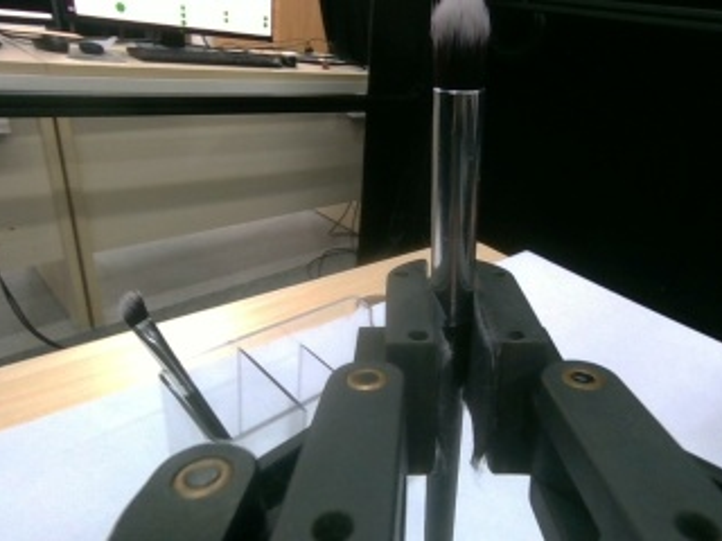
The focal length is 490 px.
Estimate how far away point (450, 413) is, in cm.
9.6
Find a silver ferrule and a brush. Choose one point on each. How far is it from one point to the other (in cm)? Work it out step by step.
Silver ferrule: pixel (456, 104), depth ≈ 8.0 cm
Brush: pixel (134, 314), depth ≈ 21.5 cm
Offset in the image plane ≈ 13.5 cm
Depth offset = 21.5 - 8.0 = 13.5 cm
Straight-line distance = √(offset in the image plane² + depth offset²) = √(13.5² + 13.5²) = 19.1 cm
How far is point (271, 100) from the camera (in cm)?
109.2
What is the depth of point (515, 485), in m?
0.32
